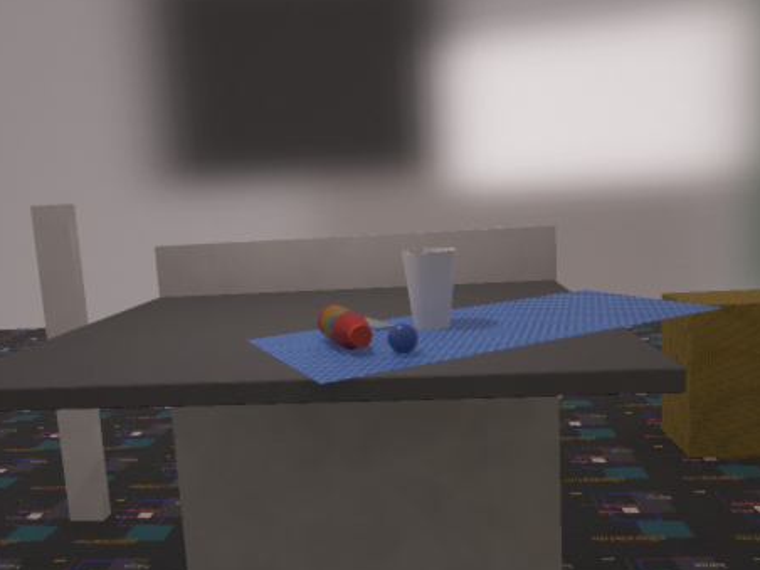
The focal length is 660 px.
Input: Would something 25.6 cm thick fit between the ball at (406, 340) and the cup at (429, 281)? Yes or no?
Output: No
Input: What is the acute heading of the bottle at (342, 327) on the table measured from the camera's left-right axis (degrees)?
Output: ~70 deg
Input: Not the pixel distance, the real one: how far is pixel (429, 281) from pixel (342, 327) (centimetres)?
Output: ~17.6 cm
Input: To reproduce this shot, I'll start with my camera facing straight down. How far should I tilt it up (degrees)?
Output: ~83 deg
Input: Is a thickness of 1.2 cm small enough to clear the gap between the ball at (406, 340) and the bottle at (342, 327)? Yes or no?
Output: Yes
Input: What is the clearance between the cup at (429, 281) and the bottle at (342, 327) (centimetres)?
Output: ~10.2 cm
